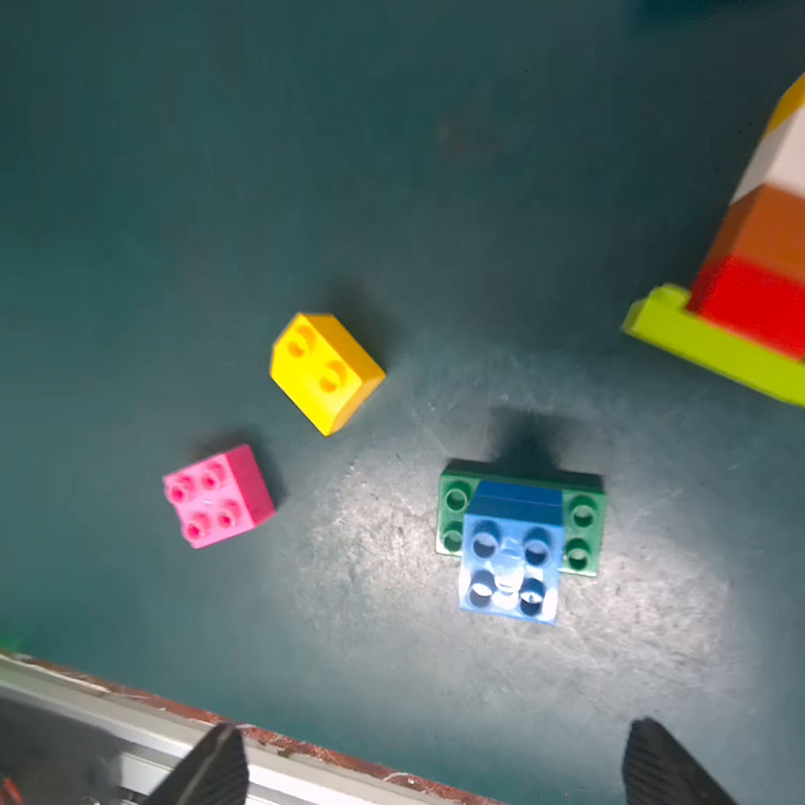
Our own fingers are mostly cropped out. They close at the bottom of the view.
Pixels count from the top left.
How should I move, left or right, to get my gripper in line with the blue brick at pixel (513, 531)?
[A] right [B] left
A
If I wanted my jaws lined up with the pink brick at pixel (217, 492), how far would I slide sideways?
[A] left 8.7 cm [B] right 8.7 cm
A
Project the fingertip-to-pink brick at pixel (217, 492) vector onto the approach axis: how long is it?
[A] 6.5 cm [B] 13.0 cm
B
Give the straight-line distance between the green brick at pixel (585, 501) and the tool tip.
[A] 12.4 cm [B] 6.2 cm
A
gripper pushed 10 cm where it points... still short of the blue brick at pixel (513, 531)?
[A] Yes [B] No
B
